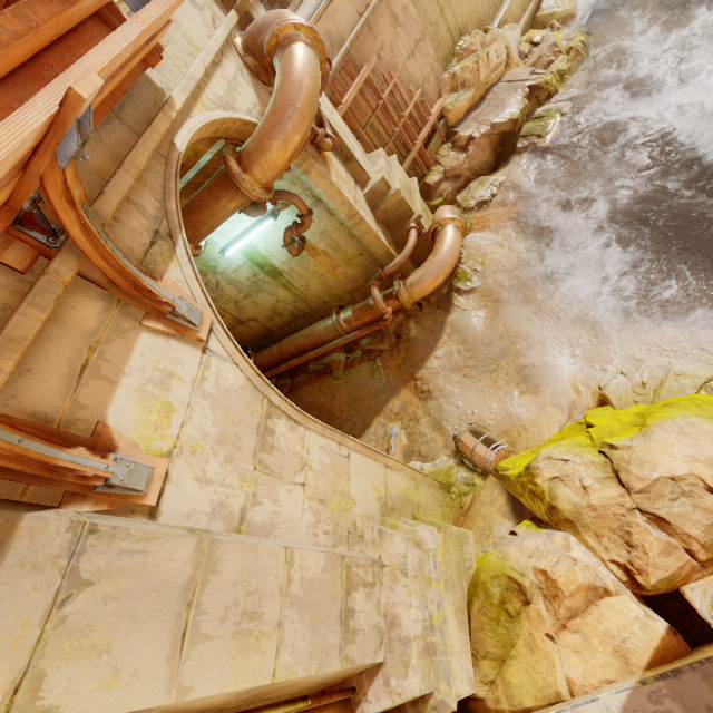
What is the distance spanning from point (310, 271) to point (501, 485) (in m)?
5.08

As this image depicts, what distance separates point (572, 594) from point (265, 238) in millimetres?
6469

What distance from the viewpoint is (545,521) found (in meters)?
4.11

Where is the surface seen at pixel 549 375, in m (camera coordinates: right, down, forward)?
(3.03, 0.31, 5.59)

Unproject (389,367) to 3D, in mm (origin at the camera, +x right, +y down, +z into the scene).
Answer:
(689, 222, 7477)

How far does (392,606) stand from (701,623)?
2.84 metres

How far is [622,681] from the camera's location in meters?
2.72

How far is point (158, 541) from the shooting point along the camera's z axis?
180 cm

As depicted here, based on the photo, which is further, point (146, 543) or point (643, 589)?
point (643, 589)

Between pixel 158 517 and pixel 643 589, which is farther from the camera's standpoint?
pixel 643 589

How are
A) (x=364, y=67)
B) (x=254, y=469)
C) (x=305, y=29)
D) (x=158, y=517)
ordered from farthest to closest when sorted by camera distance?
(x=364, y=67) → (x=305, y=29) → (x=254, y=469) → (x=158, y=517)

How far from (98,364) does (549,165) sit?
9.29 meters

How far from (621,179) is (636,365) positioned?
426 cm

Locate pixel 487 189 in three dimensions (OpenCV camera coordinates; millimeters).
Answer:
(3012, -3832, 8203)

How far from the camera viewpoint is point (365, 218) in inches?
247

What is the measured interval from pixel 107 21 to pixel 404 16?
7274 mm

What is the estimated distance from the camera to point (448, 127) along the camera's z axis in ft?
29.0

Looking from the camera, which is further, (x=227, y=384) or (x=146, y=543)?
(x=227, y=384)

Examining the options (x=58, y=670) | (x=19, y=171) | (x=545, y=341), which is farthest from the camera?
(x=545, y=341)

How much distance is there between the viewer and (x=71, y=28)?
239cm

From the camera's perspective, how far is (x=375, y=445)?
7.05 metres

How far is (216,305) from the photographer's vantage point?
804 cm

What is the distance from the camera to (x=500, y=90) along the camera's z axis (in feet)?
28.5
